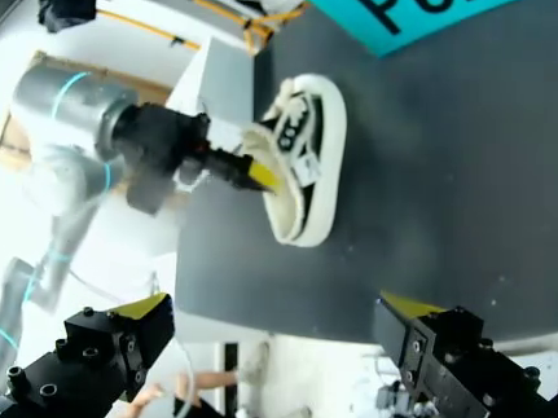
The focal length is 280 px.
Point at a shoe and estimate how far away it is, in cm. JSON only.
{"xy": [298, 140], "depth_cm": 33.3}
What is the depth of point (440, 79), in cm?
25.3
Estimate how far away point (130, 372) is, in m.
0.07
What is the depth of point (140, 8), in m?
1.59
